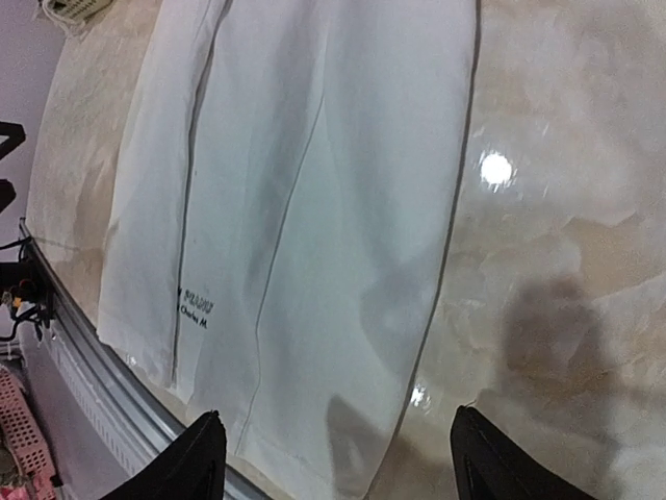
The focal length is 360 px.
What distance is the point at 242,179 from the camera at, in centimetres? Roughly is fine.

19 cm

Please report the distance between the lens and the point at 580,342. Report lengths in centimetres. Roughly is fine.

11 cm

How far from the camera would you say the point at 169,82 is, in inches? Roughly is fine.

9 in

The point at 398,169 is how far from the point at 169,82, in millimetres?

199 mm

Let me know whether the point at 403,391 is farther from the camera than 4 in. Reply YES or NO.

YES

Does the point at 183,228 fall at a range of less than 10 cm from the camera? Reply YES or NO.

NO

